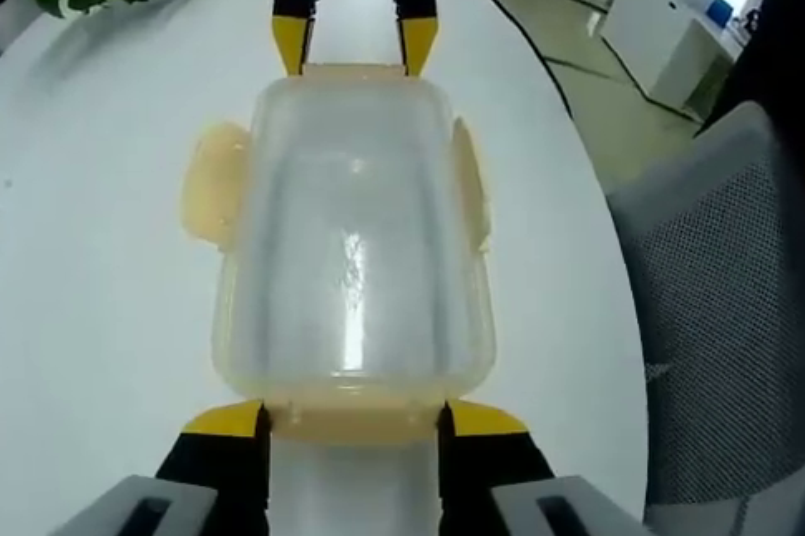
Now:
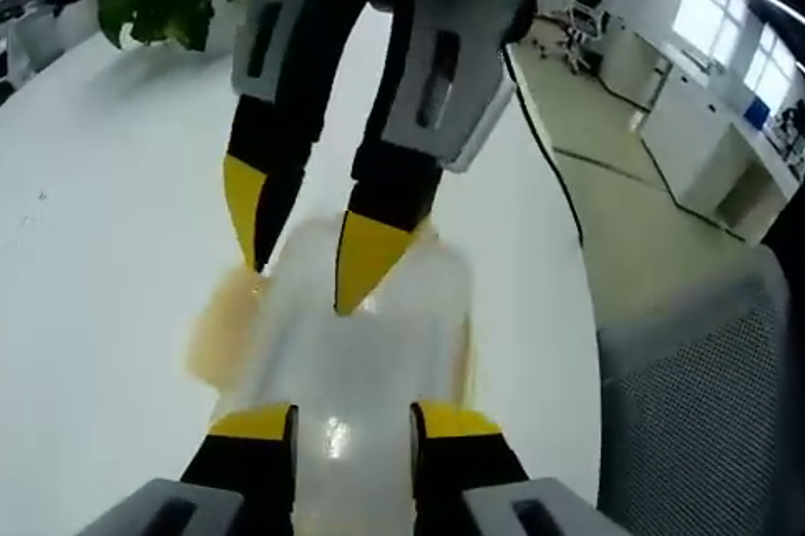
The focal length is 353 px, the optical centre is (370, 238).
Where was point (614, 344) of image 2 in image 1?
[625, 206]
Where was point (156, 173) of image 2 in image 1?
[120, 119]
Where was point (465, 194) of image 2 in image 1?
[446, 76]
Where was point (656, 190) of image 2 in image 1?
[623, 84]
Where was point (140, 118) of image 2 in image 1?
[93, 77]
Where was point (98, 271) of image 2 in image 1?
[77, 231]
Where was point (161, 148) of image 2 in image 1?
[121, 95]
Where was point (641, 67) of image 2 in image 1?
out of view
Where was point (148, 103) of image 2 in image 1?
[99, 62]
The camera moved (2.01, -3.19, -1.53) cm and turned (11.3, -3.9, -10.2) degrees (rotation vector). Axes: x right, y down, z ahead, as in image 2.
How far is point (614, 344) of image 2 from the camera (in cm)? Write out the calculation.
In image 1: (625, 206)
Lens distortion: too large to triangulate
Estimated depth ≈ 23.4 cm
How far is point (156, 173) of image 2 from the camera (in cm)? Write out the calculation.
In image 1: (120, 119)
Lens distortion: too large to triangulate
Estimated depth ≈ 32.0 cm
